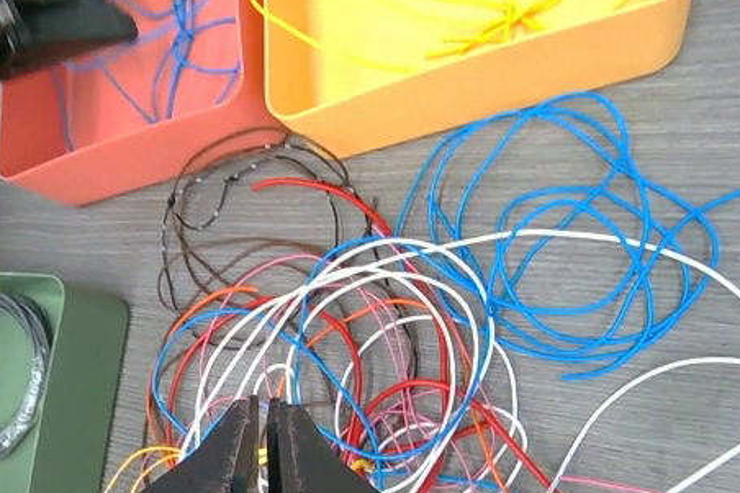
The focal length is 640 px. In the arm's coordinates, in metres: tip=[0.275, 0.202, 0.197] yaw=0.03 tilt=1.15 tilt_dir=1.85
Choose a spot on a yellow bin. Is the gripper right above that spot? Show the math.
Yellow bin: pixel (392, 97)
Spot straight below the gripper: (438, 449)
Error right in the image ≈ -0.006 m
Error up in the image ≈ 0.158 m
Image right, in the arm's axes = (cos(yaw), sin(yaw)) = (cos(0.03), sin(0.03)) = (1.000, 0.030)
Image up, in the arm's axes = (-sin(yaw), cos(yaw)) = (-0.030, 1.000)
Move = error right × image right + error up × image up = -0.006 × (1.000, 0.030) + 0.158 × (-0.030, 1.000) = (-0.011, 0.158) m
New position = tip + move = (0.275, 0.202) + (-0.011, 0.158) = (0.264, 0.360) m
Distance to move = √((-0.011)² + 0.158²) = 0.158 m
Lined up (within 0.02 m)? 0.158 ≥ 0.02, so no
